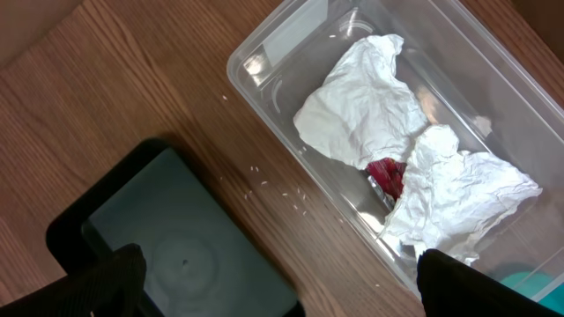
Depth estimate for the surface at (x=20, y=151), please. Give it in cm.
about 37.2 centimetres
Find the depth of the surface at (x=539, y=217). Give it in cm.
about 32.8 centimetres
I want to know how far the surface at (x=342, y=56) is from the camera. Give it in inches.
about 12.5 inches
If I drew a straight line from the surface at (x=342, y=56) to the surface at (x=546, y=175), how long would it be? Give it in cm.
about 25.6 centimetres
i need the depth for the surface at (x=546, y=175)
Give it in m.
about 0.306 metres
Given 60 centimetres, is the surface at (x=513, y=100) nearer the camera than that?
yes
